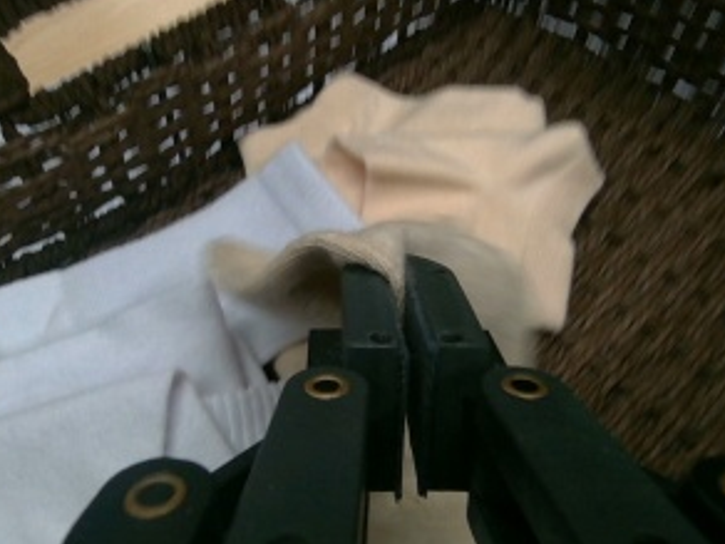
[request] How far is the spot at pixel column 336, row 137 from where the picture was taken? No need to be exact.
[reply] Somewhere near 19 centimeters.
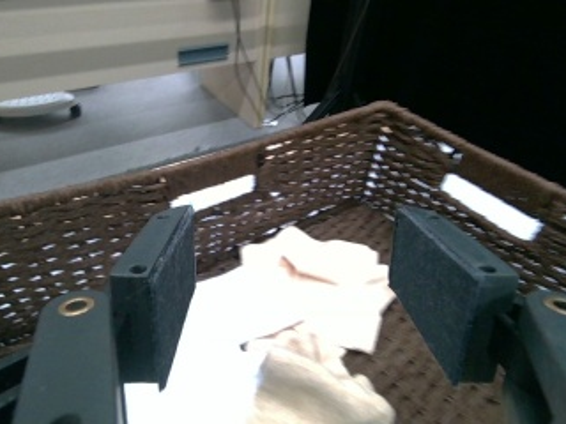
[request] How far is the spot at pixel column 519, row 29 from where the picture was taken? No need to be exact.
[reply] Somewhere near 118 centimeters.
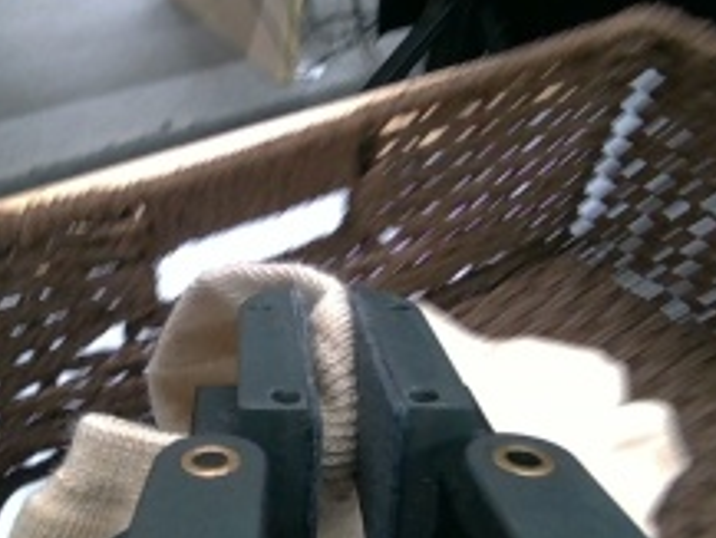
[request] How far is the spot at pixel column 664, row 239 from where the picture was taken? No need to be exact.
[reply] Somewhere near 34 centimeters.
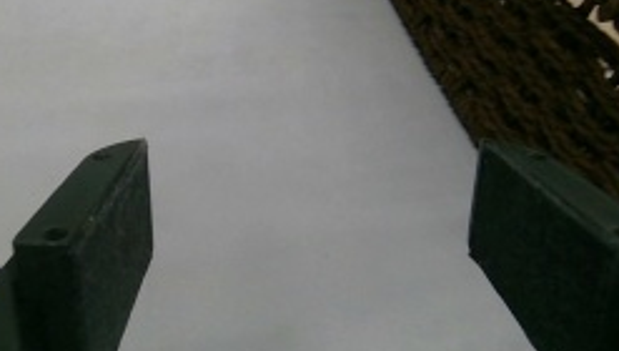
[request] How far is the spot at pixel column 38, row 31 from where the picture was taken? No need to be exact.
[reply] Somewhere near 21 centimeters.
